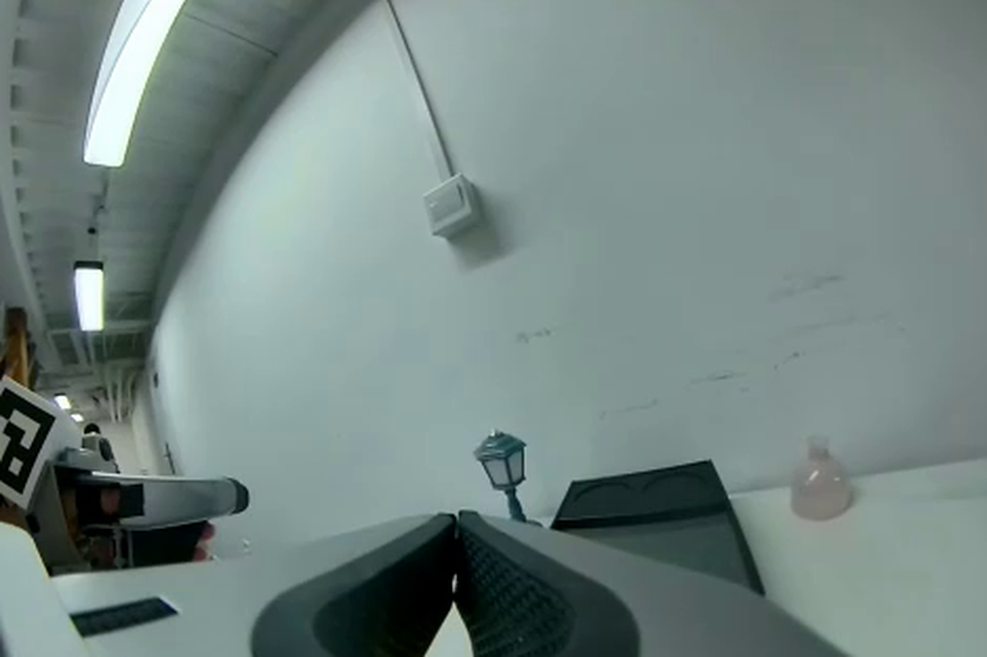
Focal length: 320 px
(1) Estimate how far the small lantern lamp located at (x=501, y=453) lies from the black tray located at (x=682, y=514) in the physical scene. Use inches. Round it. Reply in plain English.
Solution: 10 in
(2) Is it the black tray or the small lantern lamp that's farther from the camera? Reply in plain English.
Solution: The small lantern lamp.
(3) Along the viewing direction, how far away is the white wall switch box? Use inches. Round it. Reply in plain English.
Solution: It's 21 in away.
